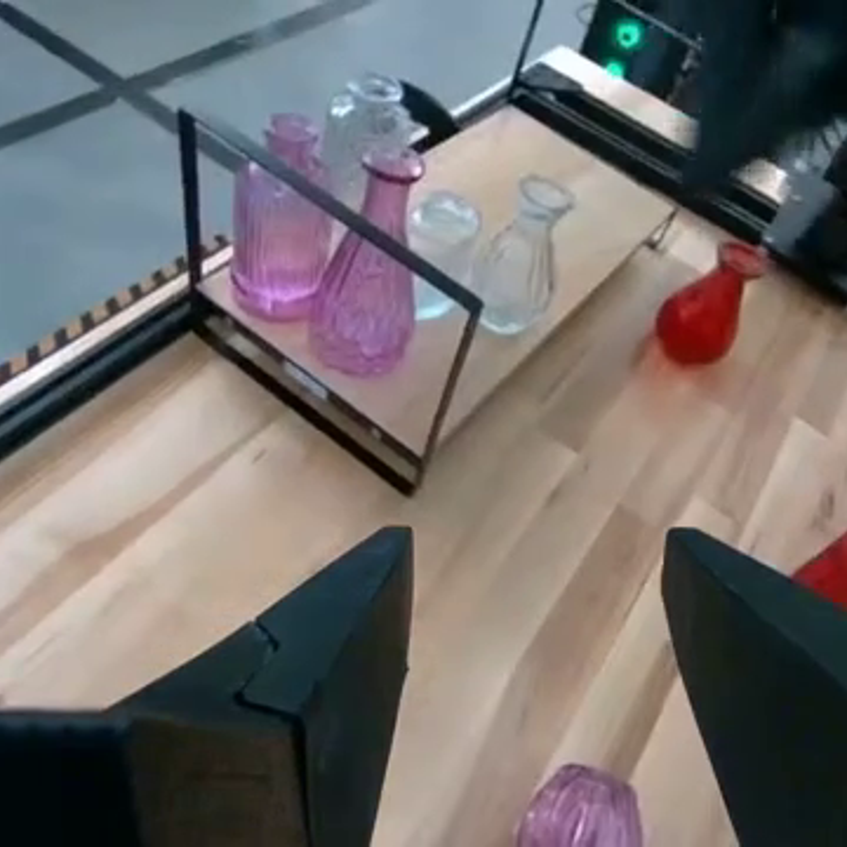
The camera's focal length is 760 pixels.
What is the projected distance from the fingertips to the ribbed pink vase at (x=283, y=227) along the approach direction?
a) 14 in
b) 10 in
a) 14 in
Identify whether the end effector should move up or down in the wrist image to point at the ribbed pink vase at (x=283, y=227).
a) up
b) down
a) up
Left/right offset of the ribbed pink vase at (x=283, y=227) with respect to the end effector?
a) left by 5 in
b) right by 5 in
a) left by 5 in
